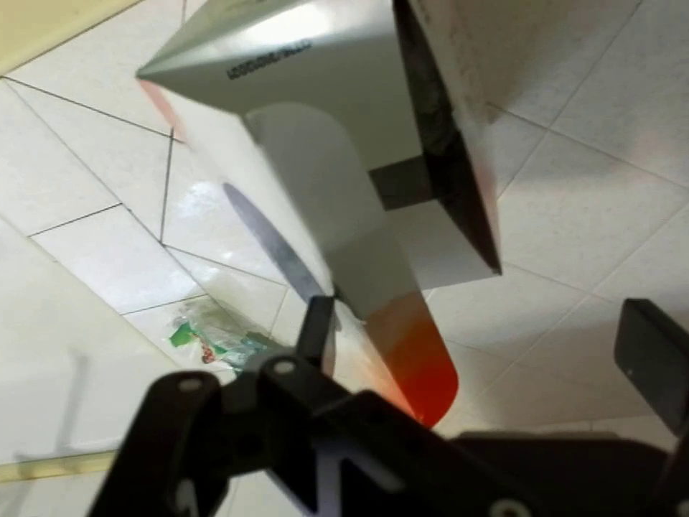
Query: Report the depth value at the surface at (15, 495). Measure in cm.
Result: ~87.3cm
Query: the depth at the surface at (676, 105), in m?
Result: ~0.285m
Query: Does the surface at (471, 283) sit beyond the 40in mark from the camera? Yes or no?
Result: No
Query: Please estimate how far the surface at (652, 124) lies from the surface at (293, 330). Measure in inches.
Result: ~13.0in
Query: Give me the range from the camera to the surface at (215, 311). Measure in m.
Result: ~0.487m
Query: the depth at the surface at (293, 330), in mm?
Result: ~491mm
